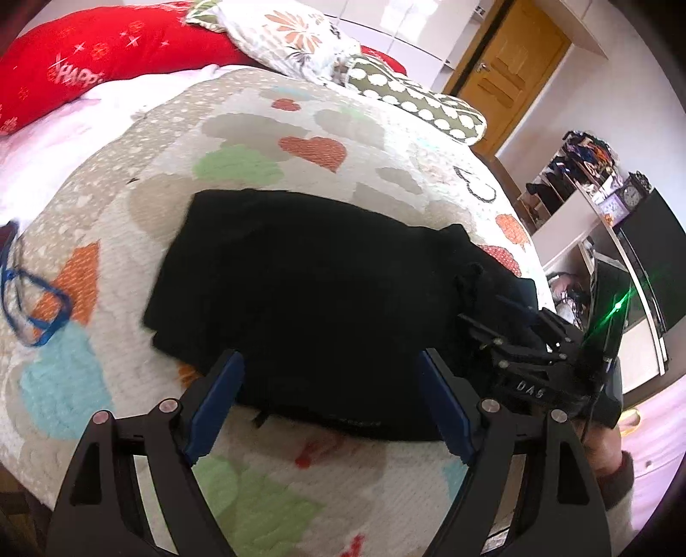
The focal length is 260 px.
[request] What's the camera depth reading for the black pants near (309, 291)?
[reply] 16.6 centimeters
[request] Tell me the distance from the viewpoint to the bed near (129, 386).
[reply] 11.6 centimeters
[request] What's the depth of the surface at (178, 311) in this frame?
[reply] 13.0 centimeters
[request] Find the distance between the surface at (312, 264) and the camera.
[reply] 17.5 centimeters
[request] distance camera the surface at (282, 166)
[reply] 27.5 centimeters
